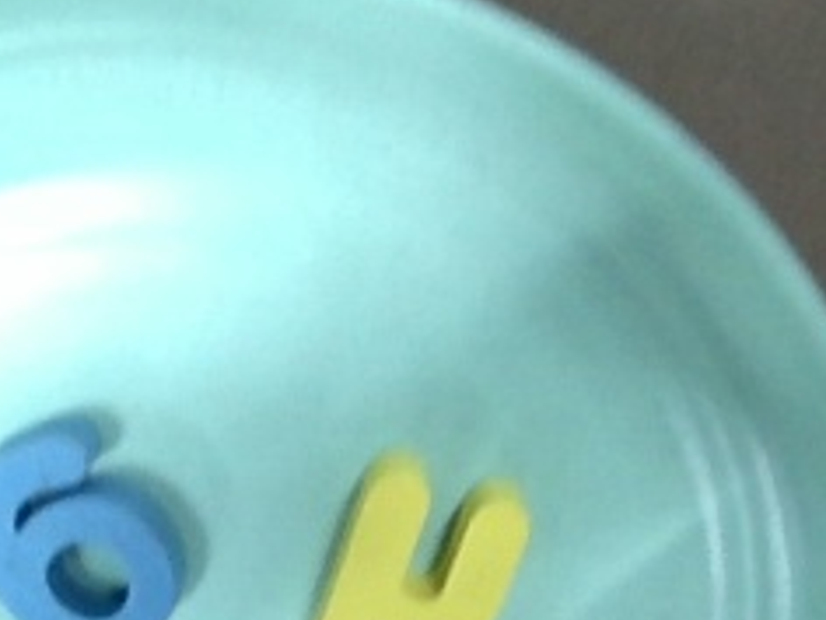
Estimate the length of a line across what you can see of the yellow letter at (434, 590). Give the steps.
Real span ≈ 2.3 cm
Endpoints: (338, 558), (497, 611)
Apparent span = √((497 - 338)² + (611 - 558)²) = 168 px
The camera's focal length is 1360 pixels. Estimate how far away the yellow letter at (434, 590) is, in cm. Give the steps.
Depth = focal length · real span / apparent span = 1360 · 2.3 / 168 = 18.6 cm
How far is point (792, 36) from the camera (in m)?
0.176
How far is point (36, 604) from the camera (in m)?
0.183
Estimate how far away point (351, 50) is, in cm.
15.8
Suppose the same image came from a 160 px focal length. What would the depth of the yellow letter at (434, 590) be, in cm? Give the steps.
Depth = focal length · real span / apparent span = 160 · 2.3 / 168 = 2.2 cm
